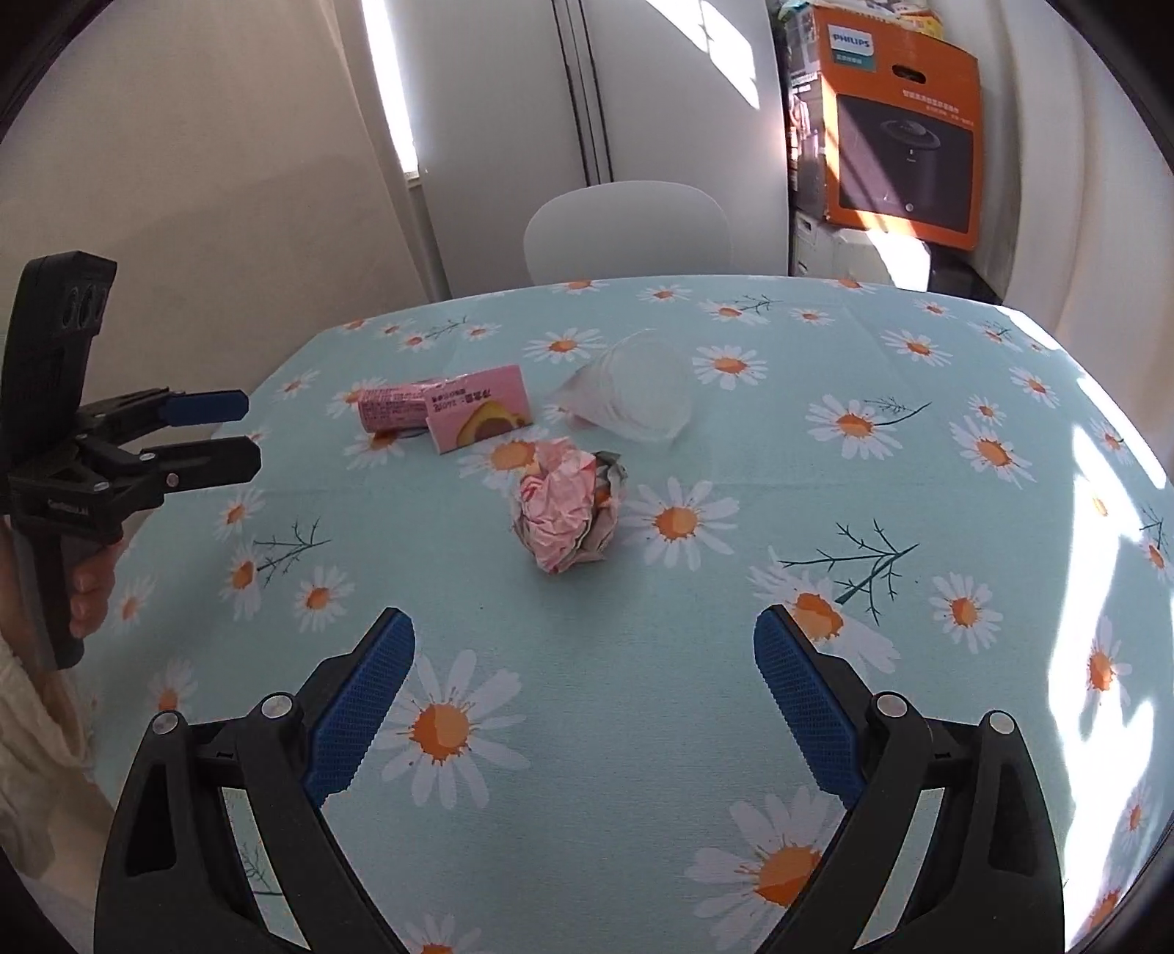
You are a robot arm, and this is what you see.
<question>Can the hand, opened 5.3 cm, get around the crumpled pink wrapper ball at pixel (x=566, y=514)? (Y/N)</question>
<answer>Y</answer>
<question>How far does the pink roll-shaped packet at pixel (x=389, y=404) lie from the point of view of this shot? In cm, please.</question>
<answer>Around 27.5 cm.</answer>
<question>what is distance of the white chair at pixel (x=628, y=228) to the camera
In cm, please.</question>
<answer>Roughly 73.6 cm.</answer>
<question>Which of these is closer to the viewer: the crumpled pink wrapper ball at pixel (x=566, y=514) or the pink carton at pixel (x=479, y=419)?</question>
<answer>Pretty sure it's the crumpled pink wrapper ball.</answer>
